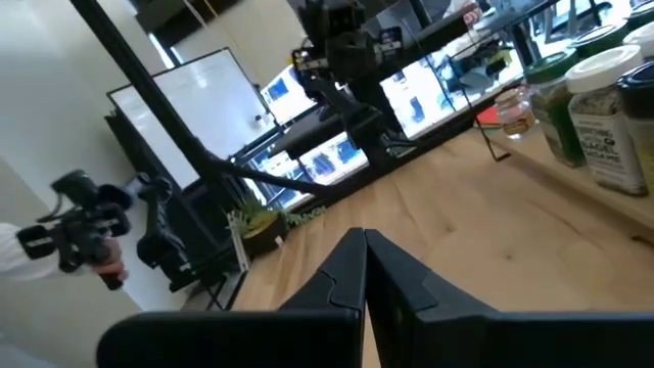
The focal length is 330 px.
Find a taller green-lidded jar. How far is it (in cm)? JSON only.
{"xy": [546, 73], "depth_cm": 30.4}
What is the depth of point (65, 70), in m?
2.32
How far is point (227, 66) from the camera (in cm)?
296.9
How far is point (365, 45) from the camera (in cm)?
50.2
